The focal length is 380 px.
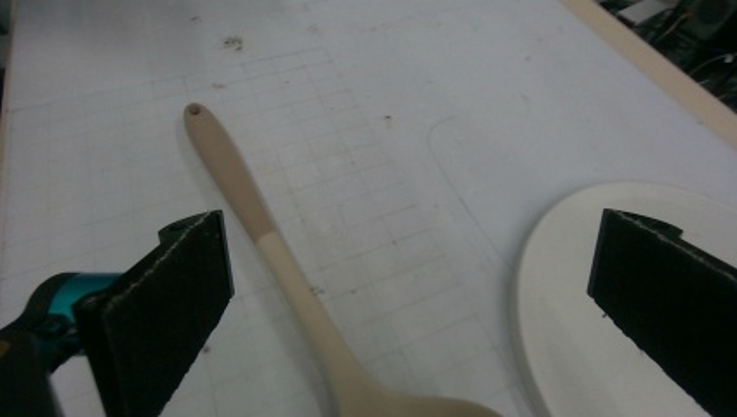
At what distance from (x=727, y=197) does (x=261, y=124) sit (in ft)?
1.113

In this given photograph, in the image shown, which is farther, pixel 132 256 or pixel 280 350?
pixel 132 256

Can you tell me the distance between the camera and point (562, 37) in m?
0.365

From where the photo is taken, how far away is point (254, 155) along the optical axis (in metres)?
0.263

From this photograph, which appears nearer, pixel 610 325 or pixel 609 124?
pixel 610 325

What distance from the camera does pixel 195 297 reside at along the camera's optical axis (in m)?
0.074

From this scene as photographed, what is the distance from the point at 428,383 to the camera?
0.624 feet

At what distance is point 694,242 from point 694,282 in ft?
0.711

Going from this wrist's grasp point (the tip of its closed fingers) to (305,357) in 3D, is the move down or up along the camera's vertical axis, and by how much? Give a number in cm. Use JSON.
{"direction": "down", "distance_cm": 7.0}

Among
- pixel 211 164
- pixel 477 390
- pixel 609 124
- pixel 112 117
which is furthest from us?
pixel 609 124

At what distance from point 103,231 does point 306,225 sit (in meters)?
0.121

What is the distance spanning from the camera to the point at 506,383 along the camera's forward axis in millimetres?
192

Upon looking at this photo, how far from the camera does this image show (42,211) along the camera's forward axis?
230 millimetres

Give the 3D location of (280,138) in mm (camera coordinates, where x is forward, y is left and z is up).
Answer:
(273, 63, 50)

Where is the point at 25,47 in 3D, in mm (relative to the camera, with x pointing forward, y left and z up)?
(310, 282, 132)

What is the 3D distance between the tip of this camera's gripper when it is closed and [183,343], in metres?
0.063

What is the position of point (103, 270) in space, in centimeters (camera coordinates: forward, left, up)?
(21.2, 15.0, -3.5)

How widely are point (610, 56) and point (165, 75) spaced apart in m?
0.396

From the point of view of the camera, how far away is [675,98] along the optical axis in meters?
0.324

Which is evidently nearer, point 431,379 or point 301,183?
point 431,379

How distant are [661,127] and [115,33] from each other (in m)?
0.466

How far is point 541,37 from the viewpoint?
0.363 meters

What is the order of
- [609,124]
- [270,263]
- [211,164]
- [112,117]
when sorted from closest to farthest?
[270,263]
[211,164]
[112,117]
[609,124]

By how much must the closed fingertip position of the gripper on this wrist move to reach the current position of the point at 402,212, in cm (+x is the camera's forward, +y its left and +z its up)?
(13.2, -1.3, 0.3)

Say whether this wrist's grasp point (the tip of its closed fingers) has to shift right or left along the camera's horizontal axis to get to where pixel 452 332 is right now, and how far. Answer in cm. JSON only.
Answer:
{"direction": "right", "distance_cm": 3.7}

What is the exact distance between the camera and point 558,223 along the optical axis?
233mm

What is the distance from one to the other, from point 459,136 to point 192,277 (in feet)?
0.803
